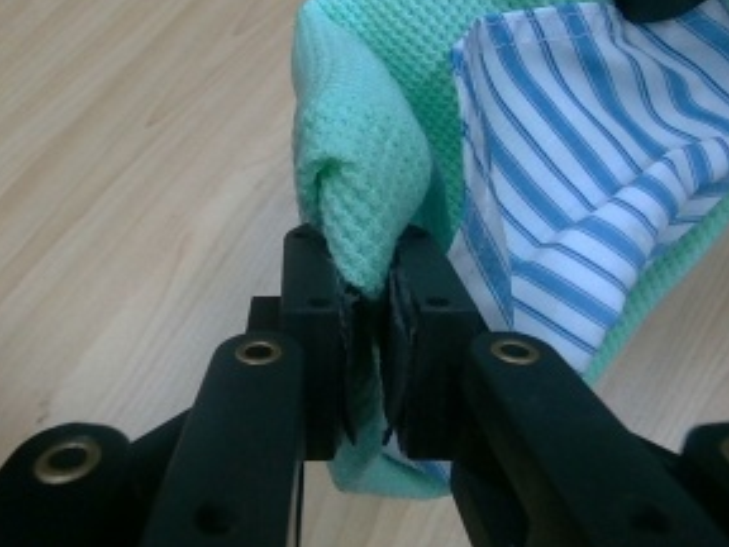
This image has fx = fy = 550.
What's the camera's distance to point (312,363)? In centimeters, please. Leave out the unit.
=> 8.3
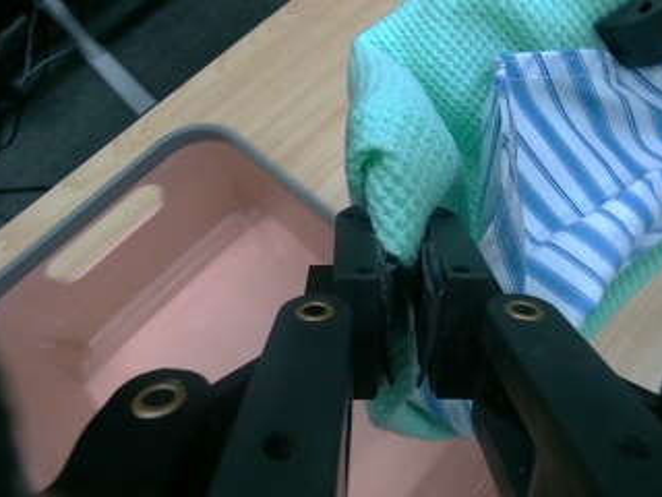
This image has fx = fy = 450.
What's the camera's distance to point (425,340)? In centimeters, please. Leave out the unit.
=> 8.9
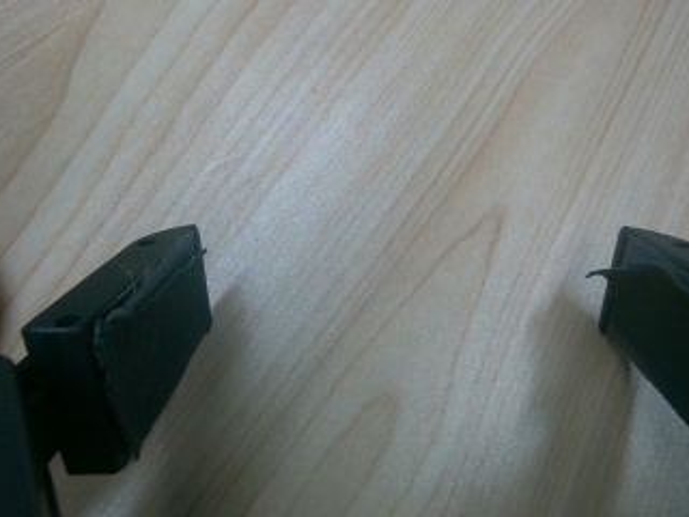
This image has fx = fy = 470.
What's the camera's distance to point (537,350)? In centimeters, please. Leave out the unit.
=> 9.7
